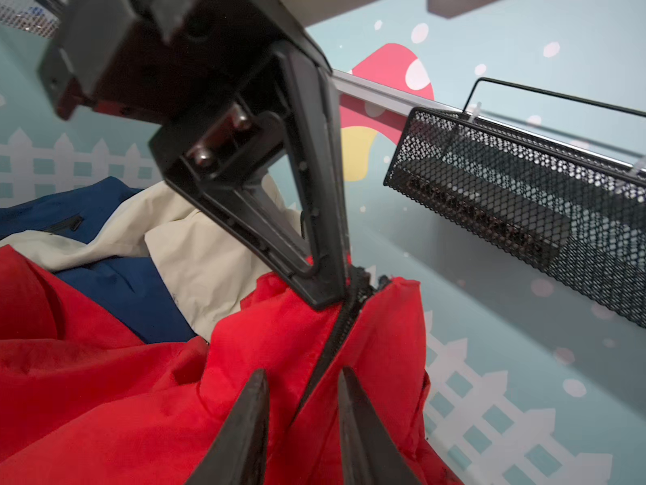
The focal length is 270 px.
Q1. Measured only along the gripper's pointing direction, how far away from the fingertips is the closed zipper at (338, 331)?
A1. 1.3 cm.

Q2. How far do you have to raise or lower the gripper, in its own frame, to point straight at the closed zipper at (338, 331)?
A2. Up: 1.2 cm.

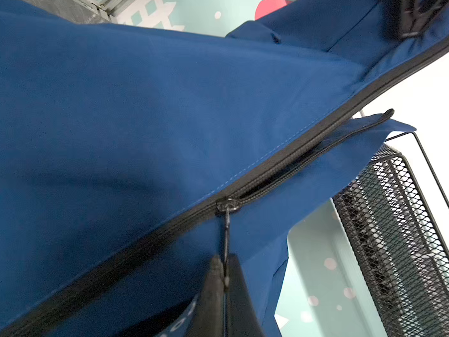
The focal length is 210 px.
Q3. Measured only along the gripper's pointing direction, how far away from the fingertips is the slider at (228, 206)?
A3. 2.0 cm.

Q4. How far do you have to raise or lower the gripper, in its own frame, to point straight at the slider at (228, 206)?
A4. Up: 1.8 cm.

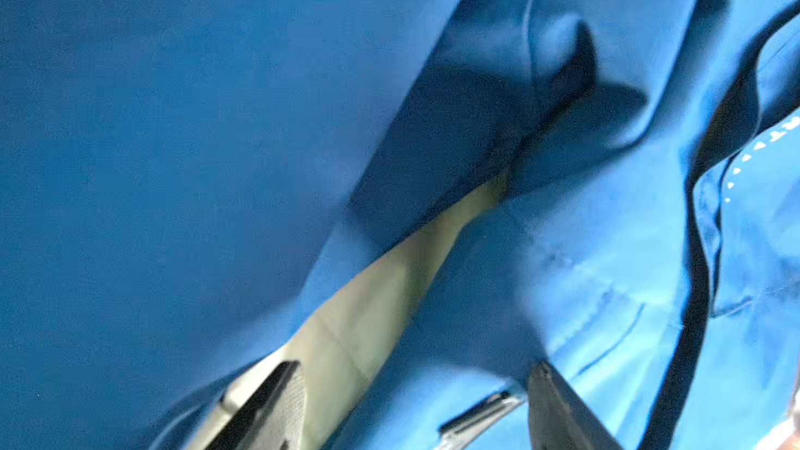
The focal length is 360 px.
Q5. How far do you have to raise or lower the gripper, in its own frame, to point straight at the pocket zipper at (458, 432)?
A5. Down: 2.4 cm.

